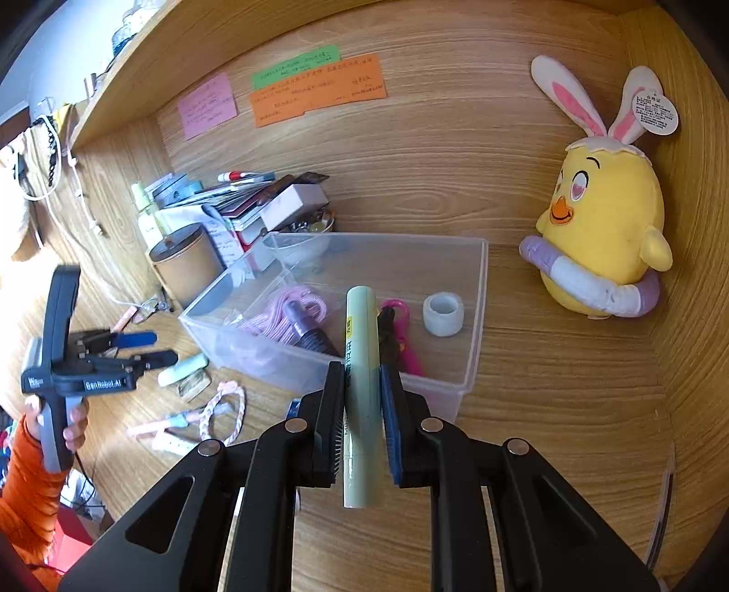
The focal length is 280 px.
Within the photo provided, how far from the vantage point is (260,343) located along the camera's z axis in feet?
0.621

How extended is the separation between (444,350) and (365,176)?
0.834ft

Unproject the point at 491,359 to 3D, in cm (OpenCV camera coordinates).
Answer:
(11.6, 4.9, 22.4)

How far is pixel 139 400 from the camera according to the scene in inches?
10.15

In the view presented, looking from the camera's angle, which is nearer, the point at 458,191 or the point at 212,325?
the point at 212,325

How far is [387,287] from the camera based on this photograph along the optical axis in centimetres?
31.7

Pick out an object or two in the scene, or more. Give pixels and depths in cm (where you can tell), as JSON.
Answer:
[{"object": "clear bin", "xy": [476, 318]}, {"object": "pale green tube", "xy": [361, 364], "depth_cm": 11.9}]

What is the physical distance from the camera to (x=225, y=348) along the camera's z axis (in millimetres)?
234

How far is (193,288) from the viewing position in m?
0.339

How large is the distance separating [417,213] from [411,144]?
0.097 meters

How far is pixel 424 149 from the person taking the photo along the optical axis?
30.8 centimetres

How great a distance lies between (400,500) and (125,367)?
0.236 meters

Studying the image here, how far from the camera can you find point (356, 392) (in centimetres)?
11.2

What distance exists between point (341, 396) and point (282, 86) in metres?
0.406

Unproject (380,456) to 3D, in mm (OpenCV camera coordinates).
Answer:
(9, 61, 101)

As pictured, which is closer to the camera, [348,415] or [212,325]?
[348,415]

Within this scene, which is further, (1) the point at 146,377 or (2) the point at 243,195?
(2) the point at 243,195

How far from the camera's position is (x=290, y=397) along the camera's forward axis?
23.7cm
